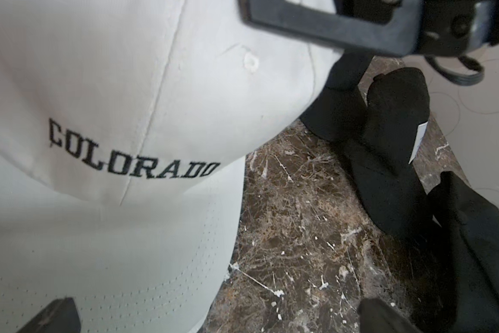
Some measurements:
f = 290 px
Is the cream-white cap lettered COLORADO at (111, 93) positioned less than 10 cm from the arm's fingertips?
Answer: yes
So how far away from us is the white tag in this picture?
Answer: 36.0 cm
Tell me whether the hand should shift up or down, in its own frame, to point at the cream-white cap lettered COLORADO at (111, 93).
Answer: up
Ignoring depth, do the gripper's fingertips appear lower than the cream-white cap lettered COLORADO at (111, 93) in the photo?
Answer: yes
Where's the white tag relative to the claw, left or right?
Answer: right
